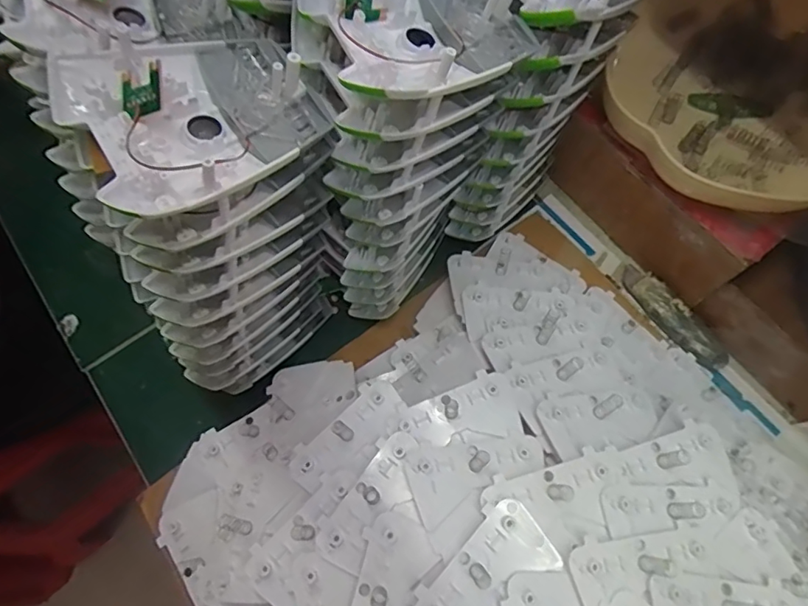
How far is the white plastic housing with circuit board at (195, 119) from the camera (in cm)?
25.6
